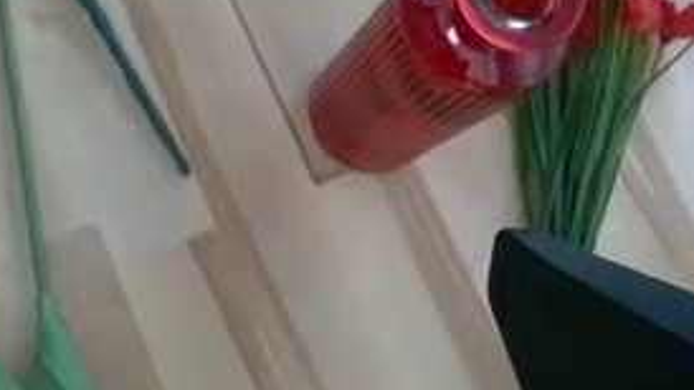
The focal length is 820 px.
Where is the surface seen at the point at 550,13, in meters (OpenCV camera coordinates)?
(0.053, -0.049, 0.234)

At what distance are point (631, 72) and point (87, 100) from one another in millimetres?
220

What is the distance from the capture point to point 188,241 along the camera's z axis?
32.3cm

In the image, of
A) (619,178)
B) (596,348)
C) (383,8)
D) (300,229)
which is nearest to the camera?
(596,348)

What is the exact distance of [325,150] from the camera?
345 millimetres

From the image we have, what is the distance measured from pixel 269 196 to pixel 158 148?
0.049m

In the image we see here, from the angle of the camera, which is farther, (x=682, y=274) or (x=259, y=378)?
(x=682, y=274)

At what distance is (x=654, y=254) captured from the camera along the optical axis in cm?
37.9

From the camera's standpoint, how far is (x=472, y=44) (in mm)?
235

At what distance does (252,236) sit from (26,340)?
9.6 cm

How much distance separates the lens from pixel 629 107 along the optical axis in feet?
1.193

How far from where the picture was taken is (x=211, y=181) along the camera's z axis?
1.081 feet

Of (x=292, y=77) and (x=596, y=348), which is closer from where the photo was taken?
(x=596, y=348)

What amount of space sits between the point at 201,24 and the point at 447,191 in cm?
12.3

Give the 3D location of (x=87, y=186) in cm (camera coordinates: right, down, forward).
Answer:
(-10.2, -0.3, 31.5)

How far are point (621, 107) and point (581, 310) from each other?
280 mm

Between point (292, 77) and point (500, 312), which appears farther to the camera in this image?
point (292, 77)

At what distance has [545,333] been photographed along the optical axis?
0.339 feet

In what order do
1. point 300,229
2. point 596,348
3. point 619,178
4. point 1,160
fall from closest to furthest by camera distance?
point 596,348 < point 1,160 < point 300,229 < point 619,178

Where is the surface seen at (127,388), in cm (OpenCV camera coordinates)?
(-8.3, 7.3, 30.7)

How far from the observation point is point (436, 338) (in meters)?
0.346

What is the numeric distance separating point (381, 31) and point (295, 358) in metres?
0.136

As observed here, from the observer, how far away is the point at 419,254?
349 millimetres
